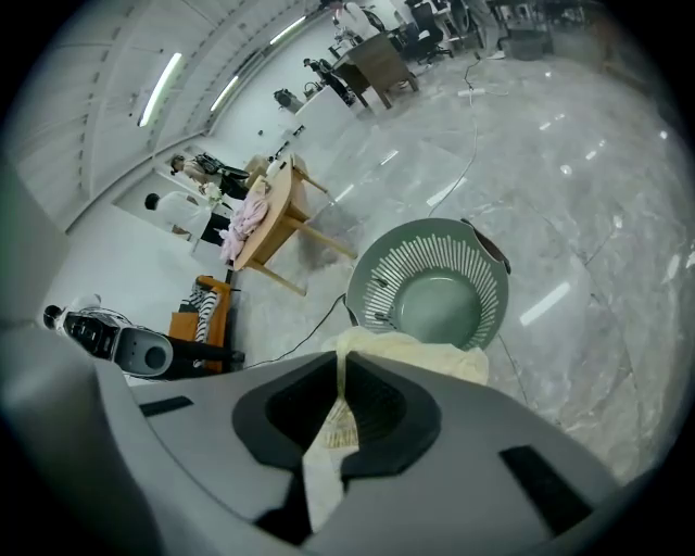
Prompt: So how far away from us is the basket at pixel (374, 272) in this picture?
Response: Around 484 mm

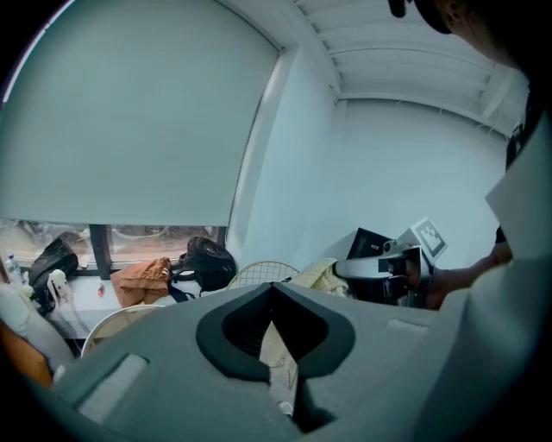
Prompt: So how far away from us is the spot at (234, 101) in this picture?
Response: Around 708 mm

